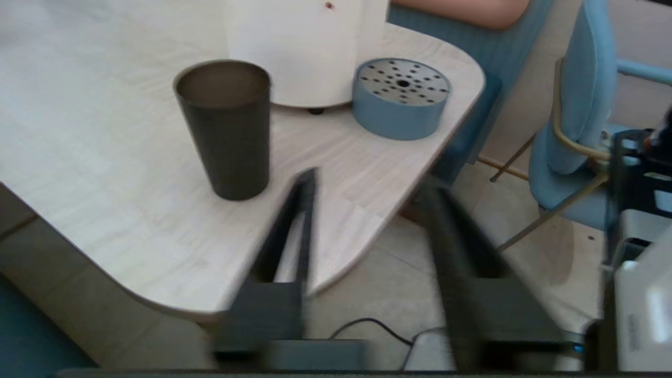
Query: Find the distance between the cup located at (226, 129) and the camera. I need it in mm. Number only.
Result: 282
Query: Which is closer: point (95, 300), point (420, 171)?
Result: point (420, 171)
Query: Depth to point (544, 255), please. I need it in mm. Number only.
Result: 1230
Query: Determine whether point (572, 314) or point (80, 228) is closer to the camera.
Result: point (80, 228)
Query: Range to point (397, 264) in mm? Number only.
Result: 1270
Query: Could you estimate how far point (83, 167) is from the camera in mm? Number only.
Result: 381
Query: Give an estimate of the distance between the cup located at (226, 129) and point (83, 167). I need it in mm. Number only.
Result: 218
